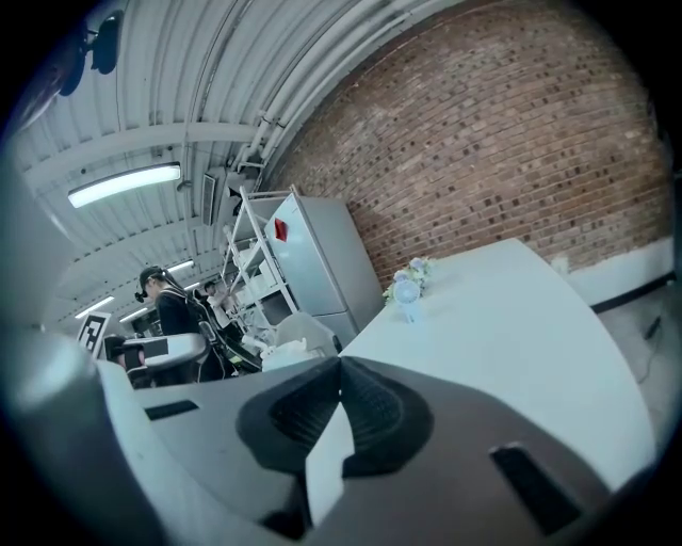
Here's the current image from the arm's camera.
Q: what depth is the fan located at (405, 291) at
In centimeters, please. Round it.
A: It's 43 cm away.
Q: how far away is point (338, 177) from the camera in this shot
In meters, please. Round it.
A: Around 1.39 m.
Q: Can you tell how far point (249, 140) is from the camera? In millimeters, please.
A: The camera is 1403 mm from point (249, 140).
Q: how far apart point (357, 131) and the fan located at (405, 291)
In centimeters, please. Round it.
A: My estimate is 144 cm.
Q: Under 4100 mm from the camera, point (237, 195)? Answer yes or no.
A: yes
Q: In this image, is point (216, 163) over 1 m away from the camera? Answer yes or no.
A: yes
